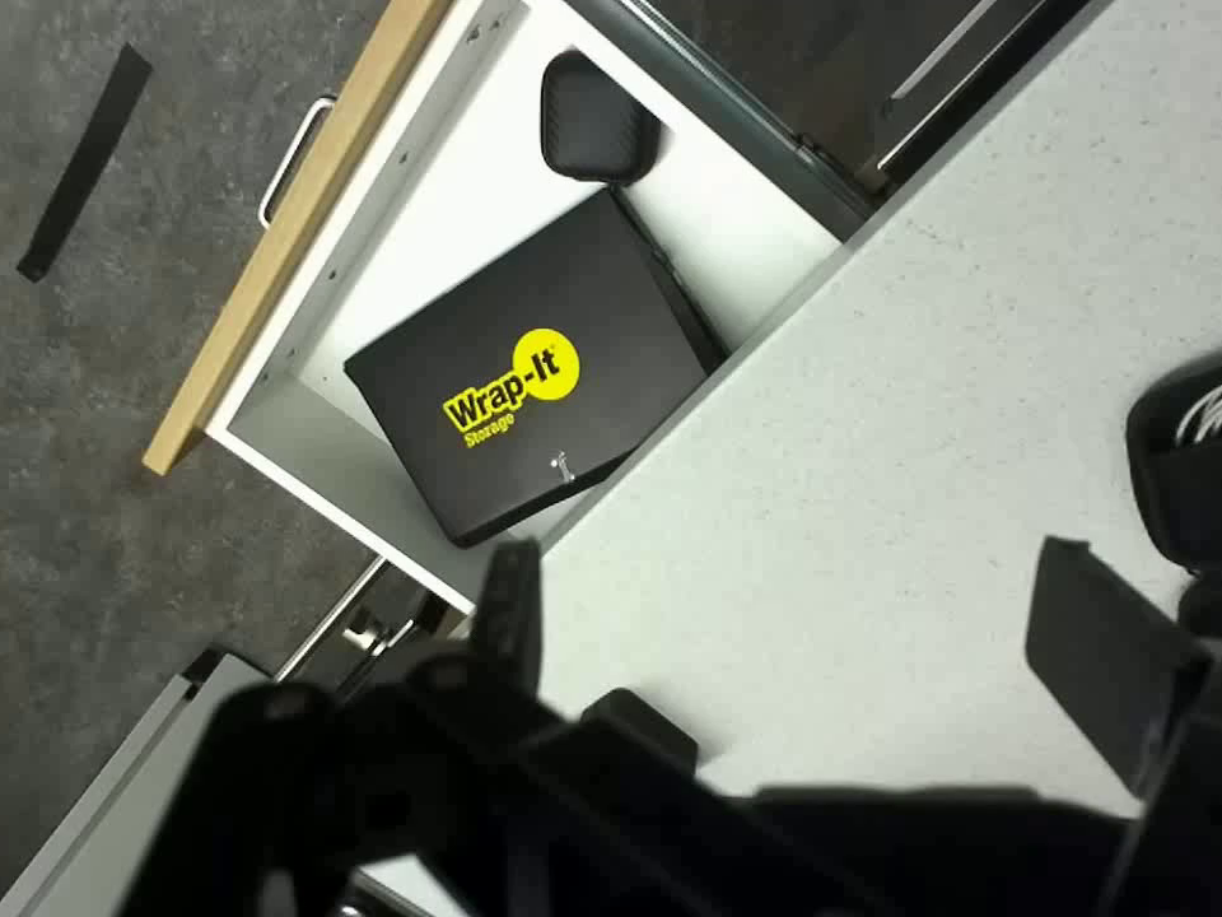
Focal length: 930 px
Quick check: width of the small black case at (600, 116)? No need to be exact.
81 mm
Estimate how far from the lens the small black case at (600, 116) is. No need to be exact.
573 mm
